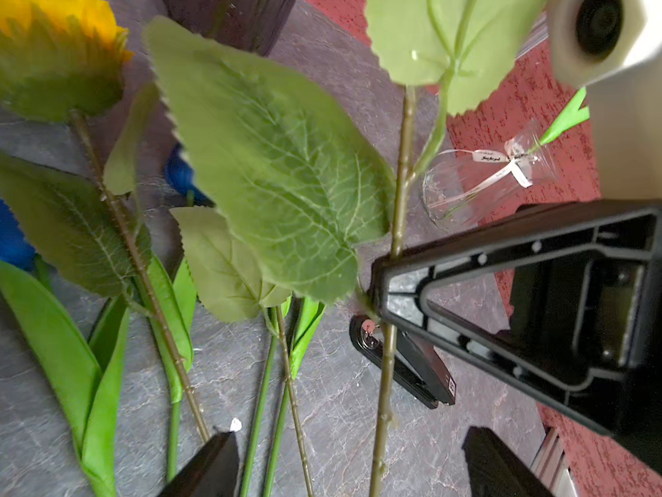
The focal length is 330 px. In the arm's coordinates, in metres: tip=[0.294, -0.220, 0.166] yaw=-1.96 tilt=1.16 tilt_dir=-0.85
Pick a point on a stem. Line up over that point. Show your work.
Stem: at (399, 209)
Spot straight below the gripper: (162, 447)
Gap right in the image ≈ -0.003 m
Gap up in the image ≈ 0.065 m
Image right, in the arm's axes = (cos(yaw), sin(yaw)) = (cos(-1.96), sin(-1.96)) = (-0.379, -0.925)
Image up, in the arm's axes = (-sin(yaw), cos(yaw)) = (0.925, -0.379)
Move = gap right × image right + gap up × image up = -0.003 × (-0.379, -0.925) + 0.065 × (0.925, -0.379) = (0.061, -0.022) m
New position = tip + move = (0.294, -0.220) + (0.061, -0.022) = (0.355, -0.242) m
Length of the move = √(0.061² + (-0.022)²) = 0.065 m
Lined up before moving (within 0.02 m)? 0.065 ≥ 0.02, so no
